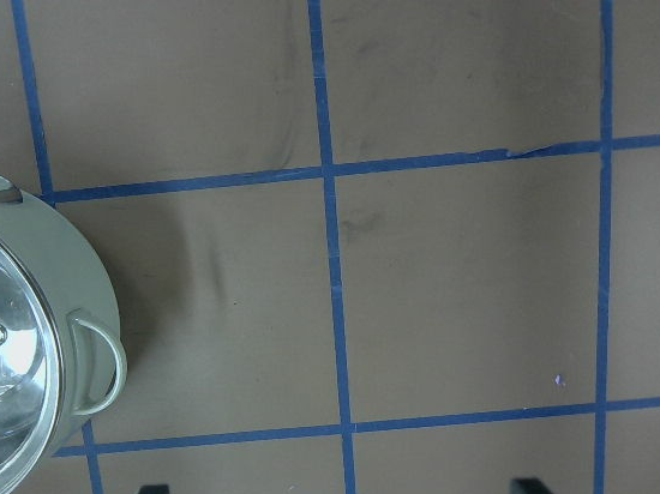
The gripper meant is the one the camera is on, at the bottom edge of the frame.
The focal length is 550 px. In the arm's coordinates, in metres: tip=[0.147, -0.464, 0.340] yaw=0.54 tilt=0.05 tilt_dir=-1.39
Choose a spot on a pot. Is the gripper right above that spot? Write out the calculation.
Pot: pixel (16, 350)
Spot straight below the gripper: (316, 297)
Offset right in the picture ≈ -0.249 m
Offset up in the picture ≈ -0.032 m
Picture right, in the arm's axes = (cos(yaw), sin(yaw)) = (cos(0.54), sin(0.54)) = (0.858, 0.514)
Picture up, in the arm's axes = (-sin(yaw), cos(yaw)) = (-0.514, 0.858)
Move = offset right × picture right + offset up × picture up = -0.249 × (0.858, 0.514) + (-0.032) × (-0.514, 0.858) = (-0.197, -0.155) m
New position = tip + move = (0.147, -0.464) + (-0.197, -0.155) = (-0.050, -0.619) m
Distance to move = √((-0.197)² + (-0.155)²) = 0.251 m
Lined up (within 0.02 m)? 0.251 ≥ 0.02, so no
